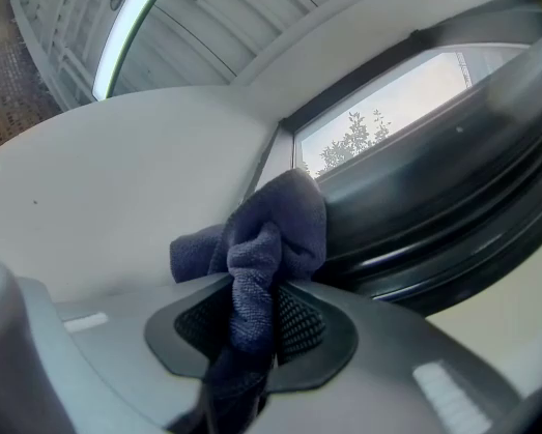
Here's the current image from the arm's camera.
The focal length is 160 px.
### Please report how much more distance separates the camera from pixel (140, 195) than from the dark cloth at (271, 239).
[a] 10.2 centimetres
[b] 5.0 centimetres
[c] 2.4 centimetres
[b]

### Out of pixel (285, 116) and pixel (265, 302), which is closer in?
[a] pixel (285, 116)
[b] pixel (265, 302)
[b]

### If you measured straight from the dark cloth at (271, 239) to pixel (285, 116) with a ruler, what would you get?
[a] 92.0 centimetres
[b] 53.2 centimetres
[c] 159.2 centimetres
[a]

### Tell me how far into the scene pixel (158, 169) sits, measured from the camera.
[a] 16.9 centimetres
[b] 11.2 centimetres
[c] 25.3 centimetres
[a]

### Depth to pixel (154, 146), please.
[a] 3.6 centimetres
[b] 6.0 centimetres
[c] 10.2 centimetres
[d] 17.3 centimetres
[d]

